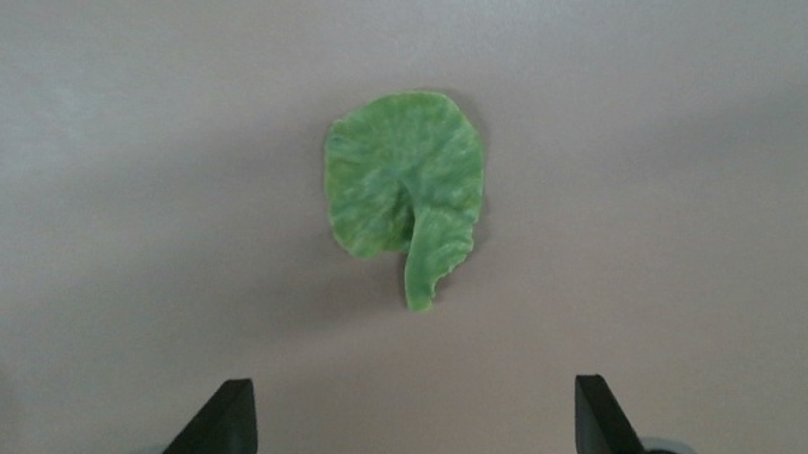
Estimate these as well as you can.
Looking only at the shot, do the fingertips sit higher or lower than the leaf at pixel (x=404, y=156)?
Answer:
Lower.
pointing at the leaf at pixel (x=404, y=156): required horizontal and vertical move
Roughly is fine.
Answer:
Left: 2 cm; up: 6 cm.
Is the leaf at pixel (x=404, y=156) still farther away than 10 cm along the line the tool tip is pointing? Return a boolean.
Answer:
True
